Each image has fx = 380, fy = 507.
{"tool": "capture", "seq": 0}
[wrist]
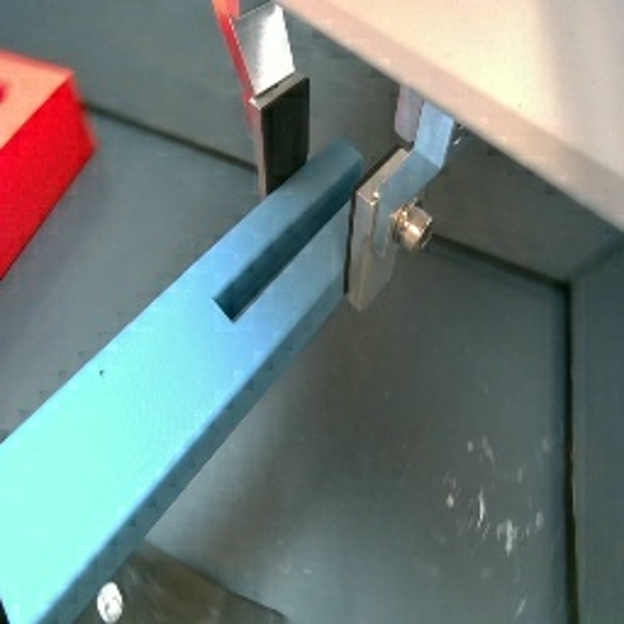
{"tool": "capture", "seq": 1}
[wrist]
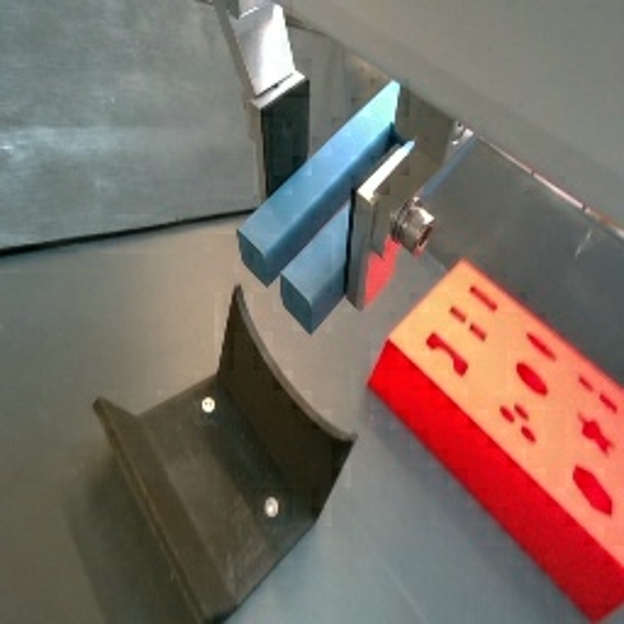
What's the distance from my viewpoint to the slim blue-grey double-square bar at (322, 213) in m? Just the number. 0.136
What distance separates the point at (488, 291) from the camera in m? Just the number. 0.483
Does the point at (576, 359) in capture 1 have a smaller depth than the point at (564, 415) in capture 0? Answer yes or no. No
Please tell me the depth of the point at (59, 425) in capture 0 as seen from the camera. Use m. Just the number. 0.101
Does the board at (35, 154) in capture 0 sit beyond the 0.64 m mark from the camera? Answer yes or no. No
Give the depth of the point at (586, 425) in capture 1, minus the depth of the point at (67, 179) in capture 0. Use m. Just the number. 0.084
